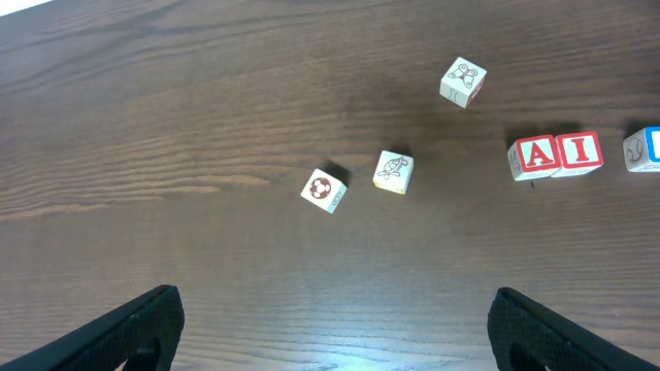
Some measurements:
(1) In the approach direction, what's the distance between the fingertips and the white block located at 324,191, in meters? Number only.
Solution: 0.210
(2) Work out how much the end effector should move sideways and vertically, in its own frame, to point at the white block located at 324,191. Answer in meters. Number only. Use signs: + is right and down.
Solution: (-0.008, 0.071)
